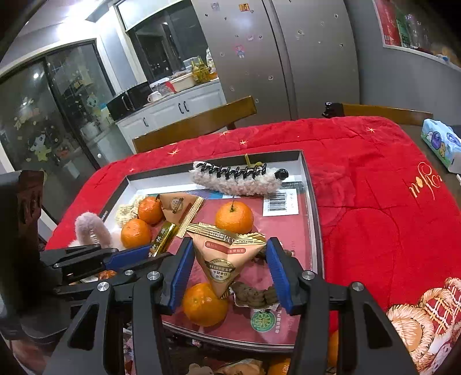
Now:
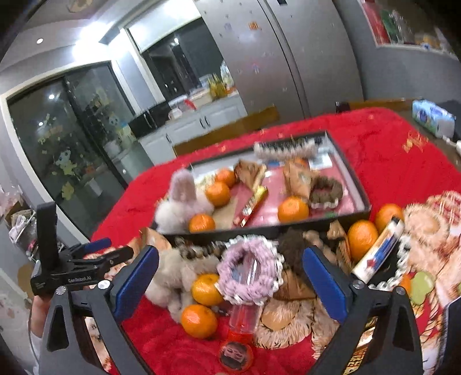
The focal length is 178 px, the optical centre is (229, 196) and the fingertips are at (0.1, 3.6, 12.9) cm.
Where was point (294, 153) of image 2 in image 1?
[243, 186]
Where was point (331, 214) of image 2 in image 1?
[266, 321]
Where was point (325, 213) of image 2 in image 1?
[255, 317]
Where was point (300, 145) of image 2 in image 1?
[254, 175]
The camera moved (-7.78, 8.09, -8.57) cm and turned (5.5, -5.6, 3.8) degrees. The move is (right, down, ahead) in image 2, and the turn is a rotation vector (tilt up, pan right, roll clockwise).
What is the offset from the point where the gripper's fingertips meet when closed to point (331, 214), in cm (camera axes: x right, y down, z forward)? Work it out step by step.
Same point in image 1: (266, 321)
Lens distortion: too large to triangulate
Estimated depth: about 19.3 cm
Right of the camera: about 12.5 cm
Down from the camera: about 2.2 cm
Offset = (right, down, depth) - fingertips = (12.5, 2.2, 19.3) - (0.1, 3.6, 12.9) = (12.4, -1.4, 6.4) cm
Between the fingers? no
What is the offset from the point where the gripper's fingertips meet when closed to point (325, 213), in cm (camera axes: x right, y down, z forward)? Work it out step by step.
Same point in image 1: (255, 317)
Lens distortion: too large to triangulate
Estimated depth: about 19.8 cm
Right of the camera: about 11.8 cm
Down from the camera: about 2.1 cm
Offset = (right, down, depth) - fingertips = (11.8, 2.1, 19.8) - (0.1, 3.6, 12.9) = (11.7, -1.5, 6.9) cm
Between the fingers? no
